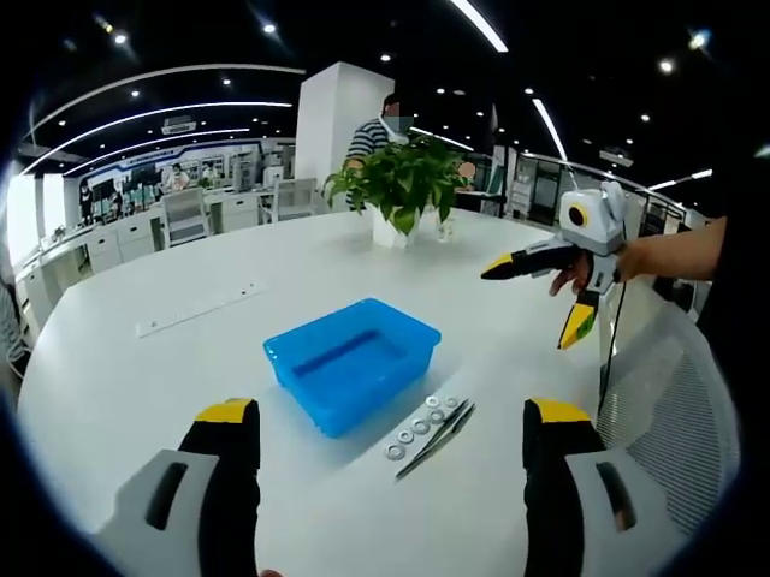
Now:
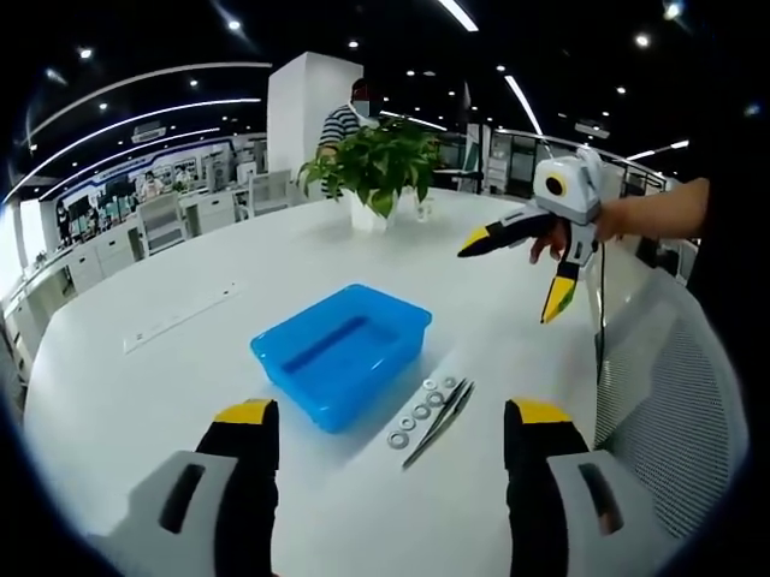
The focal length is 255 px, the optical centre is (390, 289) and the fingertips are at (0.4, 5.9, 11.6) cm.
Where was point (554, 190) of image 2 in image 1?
[575, 220]
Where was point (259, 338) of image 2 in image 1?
[273, 340]
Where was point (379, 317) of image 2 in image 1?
[391, 333]
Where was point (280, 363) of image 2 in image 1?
[291, 366]
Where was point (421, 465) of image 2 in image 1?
[414, 477]
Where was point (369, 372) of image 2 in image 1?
[376, 383]
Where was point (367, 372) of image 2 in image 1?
[373, 383]
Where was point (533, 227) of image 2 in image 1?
[556, 258]
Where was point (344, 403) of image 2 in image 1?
[348, 410]
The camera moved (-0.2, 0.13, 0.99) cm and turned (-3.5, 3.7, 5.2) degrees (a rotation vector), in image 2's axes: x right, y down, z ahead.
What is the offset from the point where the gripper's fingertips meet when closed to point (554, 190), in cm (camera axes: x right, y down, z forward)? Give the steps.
Match in image 1: (575, 220)
Lens distortion: too large to triangulate
Depth by eye ≈ 21.9 cm
Right of the camera ≈ 17.7 cm
Down from the camera ≈ -10.7 cm
Offset = (right, down, depth) − fingertips = (17.7, -10.7, 21.9) − (0.4, 5.9, 11.6) = (17.3, -16.6, 10.3) cm
Between the fingers? no
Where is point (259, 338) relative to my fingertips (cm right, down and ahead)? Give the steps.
Match in image 1: (273, 340)
Lens distortion: too large to triangulate
Depth by eye ≈ 23.6 cm
Right of the camera ≈ -13.6 cm
Down from the camera ≈ 5.1 cm
Offset = (right, down, depth) − fingertips = (-13.6, 5.1, 23.6) − (0.4, 5.9, 11.6) = (-14.0, -0.8, 12.0) cm
Between the fingers? no
